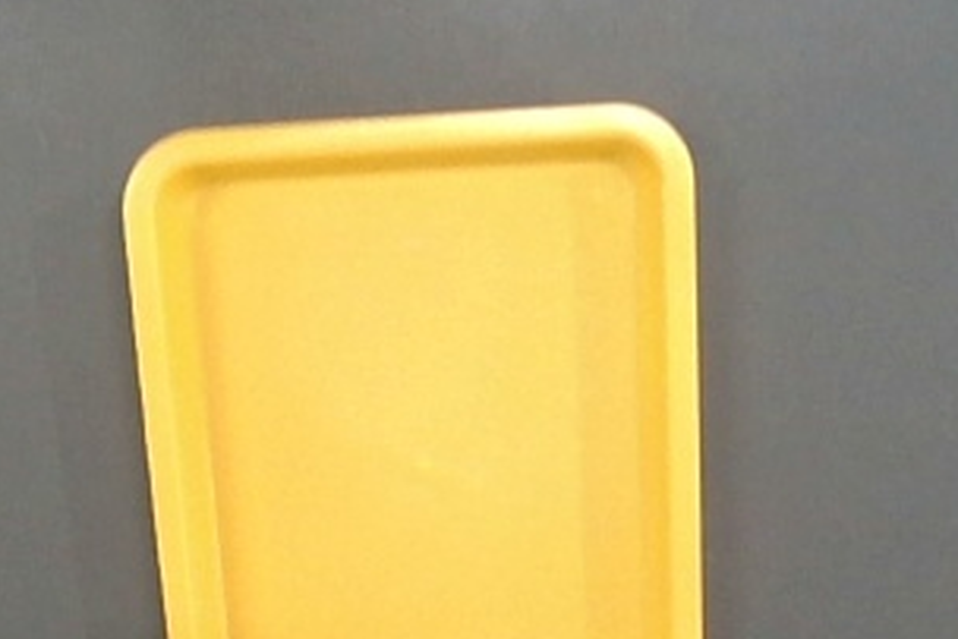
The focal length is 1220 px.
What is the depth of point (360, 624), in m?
0.636
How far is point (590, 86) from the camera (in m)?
0.582
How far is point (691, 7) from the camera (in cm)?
57.5
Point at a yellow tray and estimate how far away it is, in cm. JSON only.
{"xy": [417, 328], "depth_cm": 60.5}
